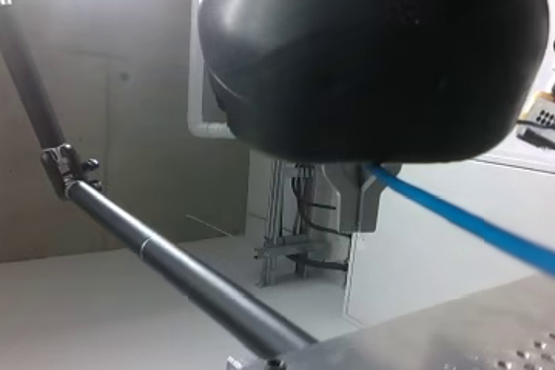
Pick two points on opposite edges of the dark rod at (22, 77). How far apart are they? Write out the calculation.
Real size ≈ 2.9 cm
Opposite edges: (14, 81), (37, 72)
Apparent size = sqrt((37 - 14)^2 + (81 - 72)^2) = 25 px
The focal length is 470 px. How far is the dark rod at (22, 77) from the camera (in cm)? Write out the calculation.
Distance from the camera = focal length * real size / apparent size = 470 * 2.9 / 25 = 54.5 cm
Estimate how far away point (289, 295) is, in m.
1.961
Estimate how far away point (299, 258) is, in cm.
212.3
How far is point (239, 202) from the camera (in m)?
2.683
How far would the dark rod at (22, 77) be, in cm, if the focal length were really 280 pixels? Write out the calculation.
Distance from the camera = focal length * real size / apparent size = 280 * 2.9 / 25 = 32.5 cm
